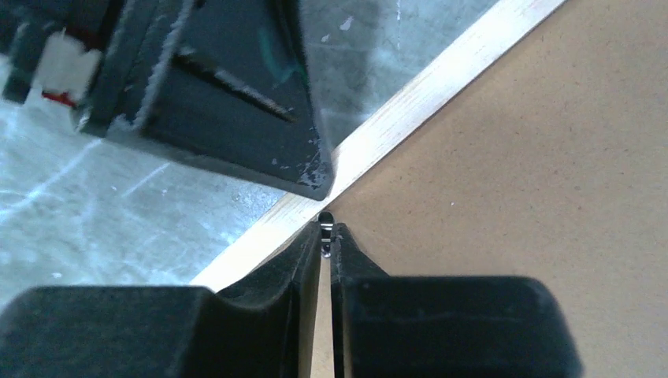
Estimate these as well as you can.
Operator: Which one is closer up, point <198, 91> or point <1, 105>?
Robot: point <198, 91>
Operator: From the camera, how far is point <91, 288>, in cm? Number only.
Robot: 3.3
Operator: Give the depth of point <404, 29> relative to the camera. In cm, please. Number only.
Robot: 14.4
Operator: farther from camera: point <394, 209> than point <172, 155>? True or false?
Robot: True
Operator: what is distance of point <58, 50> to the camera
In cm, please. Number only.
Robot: 5.5
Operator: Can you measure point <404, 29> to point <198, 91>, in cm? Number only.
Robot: 9.5
